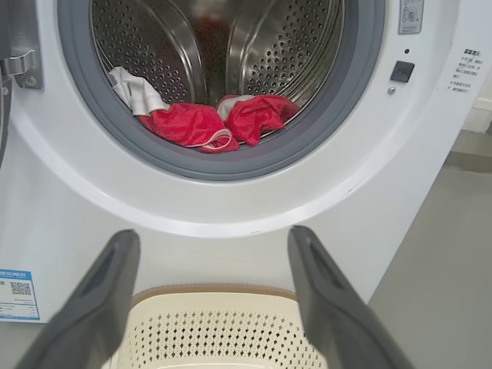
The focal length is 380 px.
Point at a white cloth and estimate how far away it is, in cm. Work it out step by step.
Location: (136, 92)
Edge pixels: (115, 67), (152, 111)
Span in the image = sqrt((152 - 115)^2 + (111 - 67)^2) = 57 px
Real span ≈ 6.4 cm
Depth = focal length * real span / span in the image = 380 * 6.4 / 57 = 42.7 cm
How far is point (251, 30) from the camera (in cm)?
72.1
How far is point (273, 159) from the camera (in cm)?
48.4
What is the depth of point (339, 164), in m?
0.48
